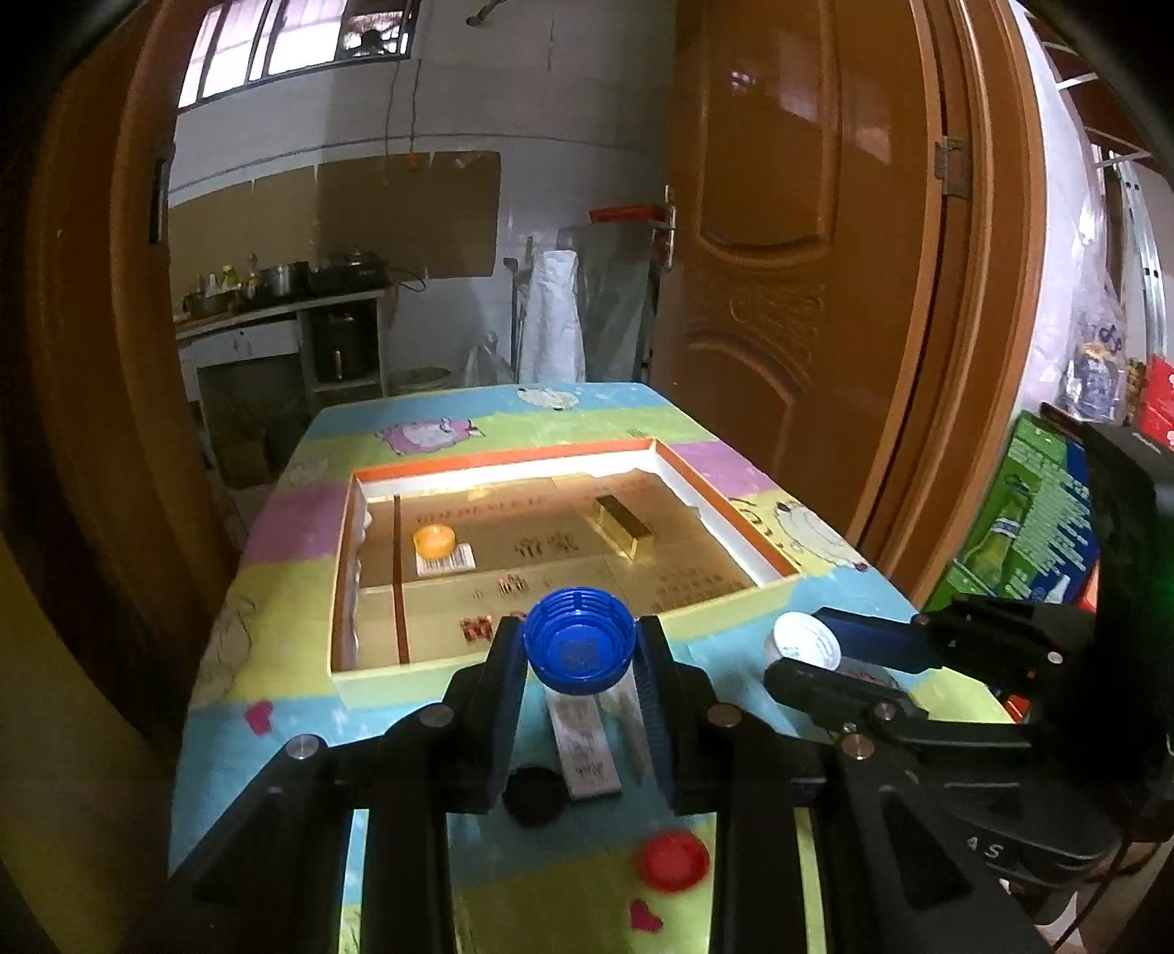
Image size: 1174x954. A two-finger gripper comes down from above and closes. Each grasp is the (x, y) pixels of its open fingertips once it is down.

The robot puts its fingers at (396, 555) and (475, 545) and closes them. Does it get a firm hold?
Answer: Yes

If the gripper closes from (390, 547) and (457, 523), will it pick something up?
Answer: No

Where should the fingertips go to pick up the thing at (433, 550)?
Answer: [[401, 551], [470, 542]]

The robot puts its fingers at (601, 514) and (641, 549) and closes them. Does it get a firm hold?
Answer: No

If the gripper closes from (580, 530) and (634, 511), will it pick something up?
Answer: Yes

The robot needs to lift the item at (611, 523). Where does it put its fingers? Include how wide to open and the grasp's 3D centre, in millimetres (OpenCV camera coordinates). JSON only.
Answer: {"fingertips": [[580, 534], [652, 522]], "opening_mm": 63, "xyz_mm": [28, 12, 356]}

